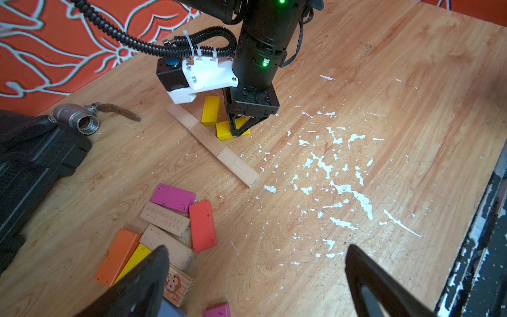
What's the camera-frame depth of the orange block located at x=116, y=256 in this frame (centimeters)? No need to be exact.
24 centimeters
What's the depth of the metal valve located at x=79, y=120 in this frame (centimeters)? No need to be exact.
32 centimeters
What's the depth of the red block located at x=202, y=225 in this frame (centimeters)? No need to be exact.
25 centimeters
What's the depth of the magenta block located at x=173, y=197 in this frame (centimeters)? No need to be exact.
27 centimeters
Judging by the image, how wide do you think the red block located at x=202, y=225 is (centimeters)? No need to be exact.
3 centimeters
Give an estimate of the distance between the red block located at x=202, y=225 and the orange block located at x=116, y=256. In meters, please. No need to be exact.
0.12 meters
